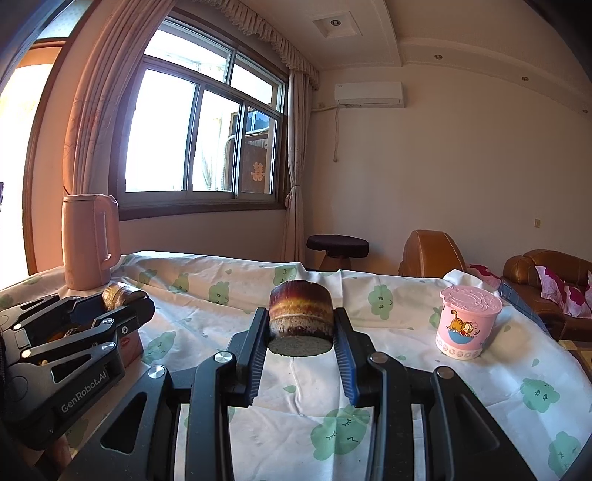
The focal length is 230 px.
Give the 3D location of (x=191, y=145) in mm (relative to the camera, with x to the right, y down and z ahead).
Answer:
(-750, -770, 1332)

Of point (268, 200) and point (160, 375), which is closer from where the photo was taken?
point (160, 375)

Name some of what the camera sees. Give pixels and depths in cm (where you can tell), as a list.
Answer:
- printed tablecloth [419,350]: 27.0 cm
- pink kettle [89,241]
- pink cartoon cup [468,326]: 22.5 cm

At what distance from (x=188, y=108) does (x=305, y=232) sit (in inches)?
70.67

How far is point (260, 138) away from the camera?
6.876ft

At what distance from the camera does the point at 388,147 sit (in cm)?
209.2

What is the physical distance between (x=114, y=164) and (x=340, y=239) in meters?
1.940

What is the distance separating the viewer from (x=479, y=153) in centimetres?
162.1

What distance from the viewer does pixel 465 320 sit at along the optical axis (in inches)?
8.96

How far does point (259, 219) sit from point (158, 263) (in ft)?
5.465

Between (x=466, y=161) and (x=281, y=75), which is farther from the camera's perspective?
(x=281, y=75)

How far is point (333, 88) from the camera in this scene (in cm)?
219.2

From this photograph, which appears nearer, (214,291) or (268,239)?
(214,291)

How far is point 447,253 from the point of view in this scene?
1078mm

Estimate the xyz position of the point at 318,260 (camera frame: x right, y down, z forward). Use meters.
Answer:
(0.205, 0.055, 2.378)

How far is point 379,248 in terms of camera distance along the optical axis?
2.339 metres

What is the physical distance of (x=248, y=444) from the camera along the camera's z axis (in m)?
0.135

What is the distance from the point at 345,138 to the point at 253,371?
2650 millimetres
